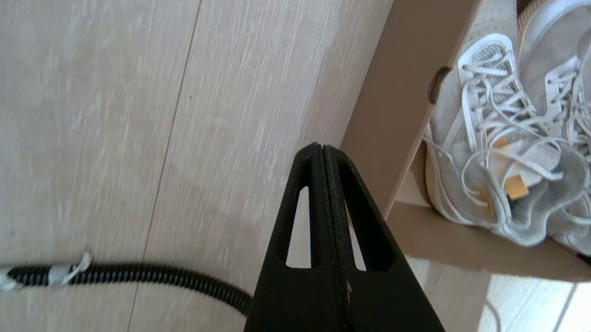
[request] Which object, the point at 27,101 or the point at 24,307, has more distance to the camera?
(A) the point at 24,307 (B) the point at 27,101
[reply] A
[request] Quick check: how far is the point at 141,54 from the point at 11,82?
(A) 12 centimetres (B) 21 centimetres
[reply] A
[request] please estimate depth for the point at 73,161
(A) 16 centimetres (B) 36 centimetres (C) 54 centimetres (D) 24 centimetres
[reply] B
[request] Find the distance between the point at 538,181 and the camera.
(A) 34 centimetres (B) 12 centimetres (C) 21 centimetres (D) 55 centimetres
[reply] A
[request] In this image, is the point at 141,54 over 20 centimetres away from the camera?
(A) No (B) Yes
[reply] B
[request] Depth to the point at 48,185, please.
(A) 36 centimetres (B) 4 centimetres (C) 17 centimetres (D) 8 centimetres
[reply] A
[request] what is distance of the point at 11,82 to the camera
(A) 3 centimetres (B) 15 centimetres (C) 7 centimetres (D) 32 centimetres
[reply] D
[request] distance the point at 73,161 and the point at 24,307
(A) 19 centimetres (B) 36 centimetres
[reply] A
